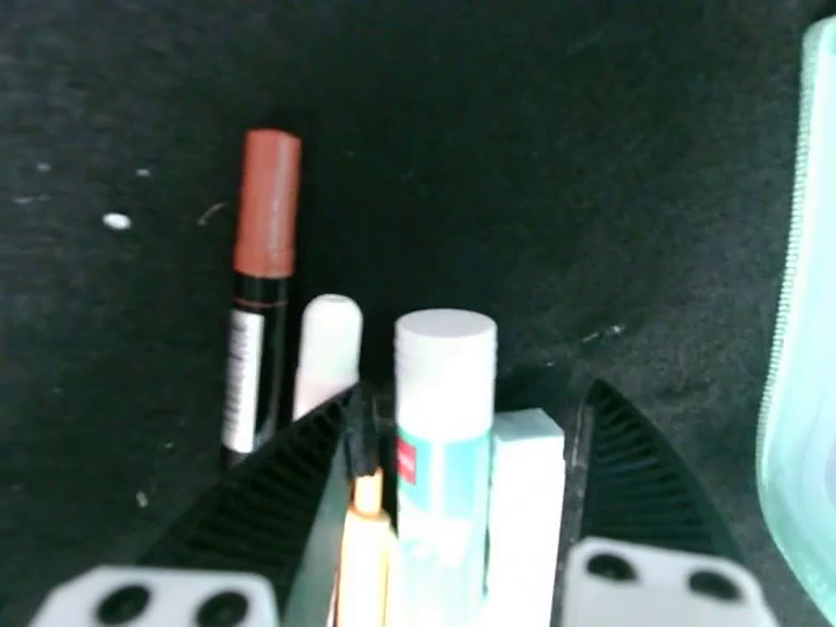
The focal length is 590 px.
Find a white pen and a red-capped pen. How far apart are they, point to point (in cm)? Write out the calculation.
White pen: at (328, 345), depth ≈ 12.9 cm
Red-capped pen: at (264, 261), depth ≈ 11.8 cm
Offset across the image ≈ 2.1 cm
Depth offset = 12.9 - 11.8 = 1.1 cm
Straight-line distance = sqrt(offset across the image^2 + depth offset^2) = sqrt(2.1^2 + 1.1^2) = 2.4 cm
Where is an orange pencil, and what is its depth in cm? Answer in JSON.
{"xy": [367, 550], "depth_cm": 13.6}
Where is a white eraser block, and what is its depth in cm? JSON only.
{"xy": [525, 485], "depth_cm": 14.0}
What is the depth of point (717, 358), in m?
0.16
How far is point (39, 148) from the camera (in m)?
0.11
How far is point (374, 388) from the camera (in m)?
0.14
